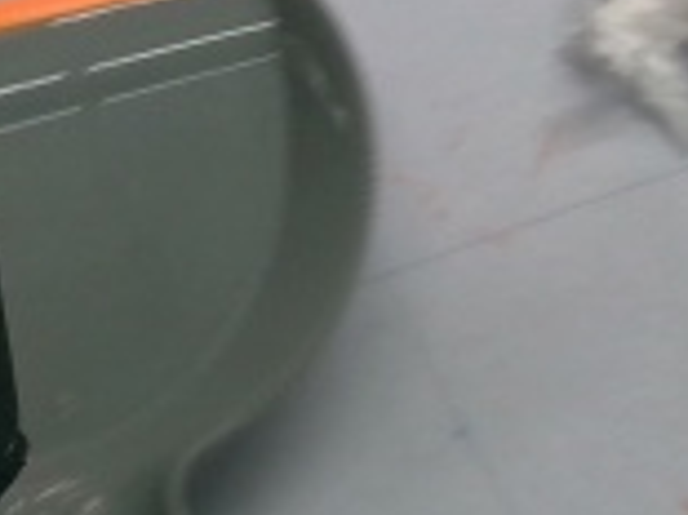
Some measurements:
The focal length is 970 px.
Compared with pixel 295,210, is pixel 326,2 closer to the camera? Nope
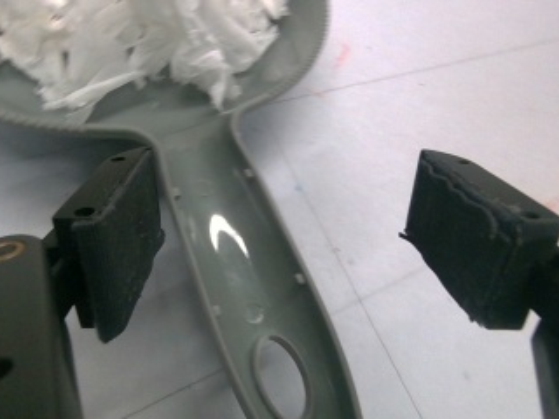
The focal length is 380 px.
Compared with pixel 318,79, is pixel 147,288 closer to the camera? Yep
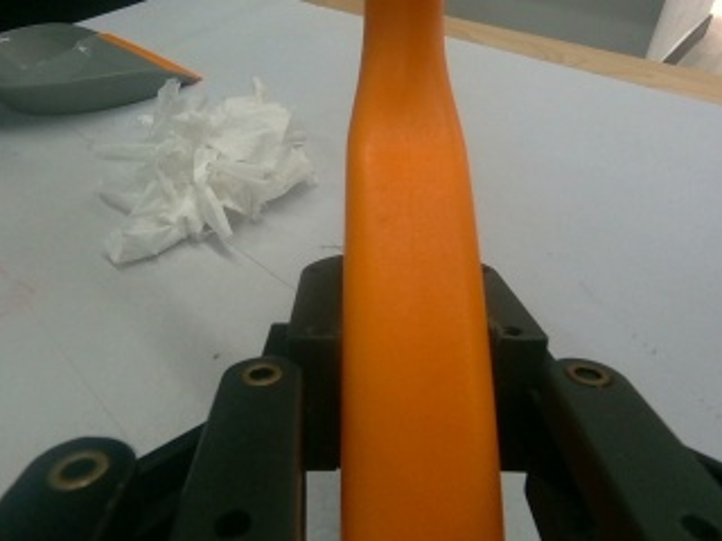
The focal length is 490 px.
Compared with pixel 258,41, is the handle at pixel 411,280 closer to the camera? Yep
